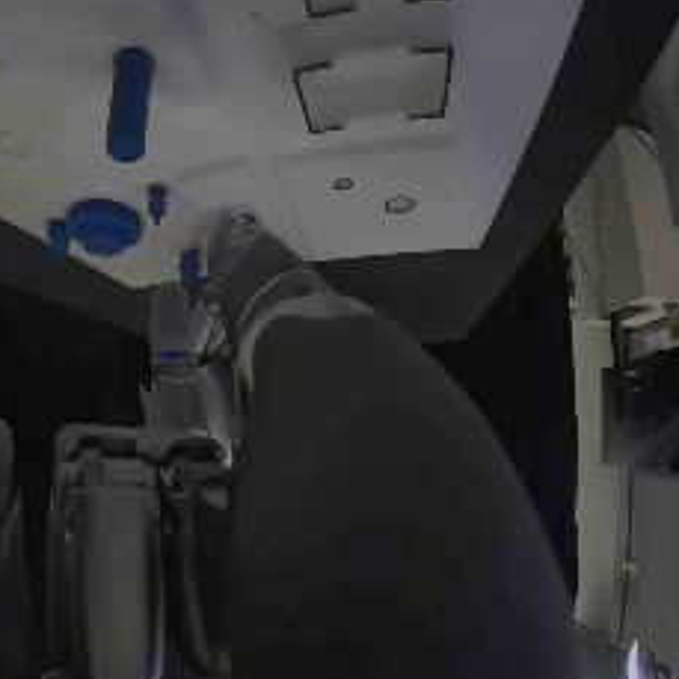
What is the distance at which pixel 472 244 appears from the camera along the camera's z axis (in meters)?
0.387

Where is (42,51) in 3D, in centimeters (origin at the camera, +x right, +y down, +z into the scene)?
(-11.5, -10.2, 12.0)

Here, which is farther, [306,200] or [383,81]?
[306,200]

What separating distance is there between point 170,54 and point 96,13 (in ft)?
0.114

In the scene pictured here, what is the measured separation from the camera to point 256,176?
0.258 metres

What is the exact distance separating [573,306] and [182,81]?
6.756 feet

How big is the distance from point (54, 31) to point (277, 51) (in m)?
0.097

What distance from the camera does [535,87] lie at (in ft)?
0.636

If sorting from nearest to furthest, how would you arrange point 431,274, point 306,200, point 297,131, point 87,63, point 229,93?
point 87,63 → point 229,93 → point 297,131 → point 306,200 → point 431,274

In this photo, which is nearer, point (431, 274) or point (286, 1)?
point (286, 1)

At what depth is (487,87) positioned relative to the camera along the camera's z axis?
0.196 metres

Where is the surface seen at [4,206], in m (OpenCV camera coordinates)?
(-0.248, -0.091, 0.228)

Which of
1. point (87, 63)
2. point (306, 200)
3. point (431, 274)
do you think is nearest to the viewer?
point (87, 63)

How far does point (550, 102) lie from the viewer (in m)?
0.207

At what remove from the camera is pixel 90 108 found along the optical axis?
0.165 m

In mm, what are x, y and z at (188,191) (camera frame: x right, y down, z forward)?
(-103, -86, 262)

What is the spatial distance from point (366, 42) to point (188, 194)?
0.546 feet

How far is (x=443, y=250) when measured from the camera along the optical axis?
40.9 cm

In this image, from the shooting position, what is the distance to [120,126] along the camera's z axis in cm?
13.0

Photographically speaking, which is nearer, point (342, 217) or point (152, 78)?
point (152, 78)

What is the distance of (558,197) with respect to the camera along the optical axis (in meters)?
0.309

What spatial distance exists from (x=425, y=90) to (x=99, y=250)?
253 millimetres

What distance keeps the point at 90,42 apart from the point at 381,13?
11.6 centimetres
